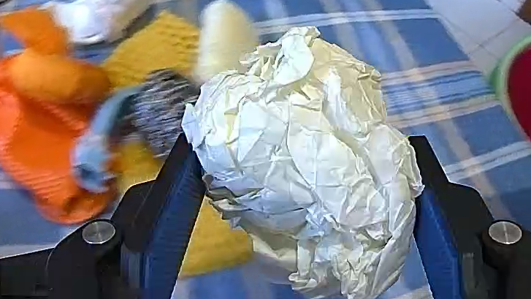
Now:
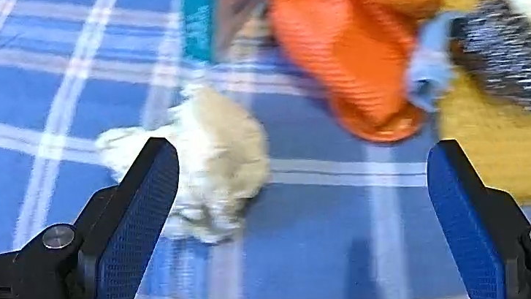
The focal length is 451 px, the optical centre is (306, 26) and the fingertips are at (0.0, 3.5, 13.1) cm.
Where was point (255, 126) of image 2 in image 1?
out of view
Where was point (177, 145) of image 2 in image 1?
out of view
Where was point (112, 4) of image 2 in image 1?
out of view
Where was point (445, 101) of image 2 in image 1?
[117, 179]
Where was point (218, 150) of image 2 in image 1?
out of view
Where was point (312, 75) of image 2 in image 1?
[8, 172]
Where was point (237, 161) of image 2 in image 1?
out of view
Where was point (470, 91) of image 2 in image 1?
[146, 166]
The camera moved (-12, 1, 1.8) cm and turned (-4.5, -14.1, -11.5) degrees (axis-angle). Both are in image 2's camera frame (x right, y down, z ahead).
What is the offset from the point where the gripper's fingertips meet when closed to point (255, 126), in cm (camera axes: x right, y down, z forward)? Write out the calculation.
In image 1: out of view, so can't triangulate
Depth ~ 17.4 cm
Right of the camera = (x - centre x) * depth / focal length = (255 - 306) * 17.4 / 451 = -2.0 cm
Down from the camera = (y - centre y) * depth / focal length = (126 - 26) * 17.4 / 451 = 3.9 cm
Offset = (right, down, depth) - fingertips = (-2.0, 3.9, 17.4) - (0.0, 3.5, 13.1) = (-2.0, 0.4, 4.3) cm
Between the fingers? no
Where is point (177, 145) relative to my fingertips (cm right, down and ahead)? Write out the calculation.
In image 1: out of view, so can't triangulate
Depth ~ 14.8 cm
Right of the camera ~ -4.5 cm
Down from the camera ~ 4.1 cm
Offset = (right, down, depth) - fingertips = (-4.5, 4.1, 14.8) - (0.0, 3.5, 13.1) = (-4.5, 0.6, 1.7) cm
Between the fingers? no
